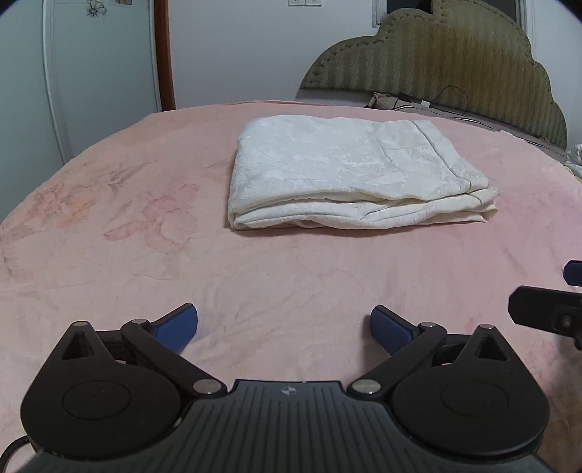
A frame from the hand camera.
- Guess how far the scalloped olive headboard at (454, 61) is from the lens. Measure in cm.
- 103.4cm
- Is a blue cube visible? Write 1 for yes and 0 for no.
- 0
- How far is the point at (382, 28) from me, looking through this camera (cm)?
- 101.2cm
- How far is the pale wardrobe from where the picture was taken (cm)?
- 68.3cm
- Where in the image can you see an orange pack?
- Orange pack not found
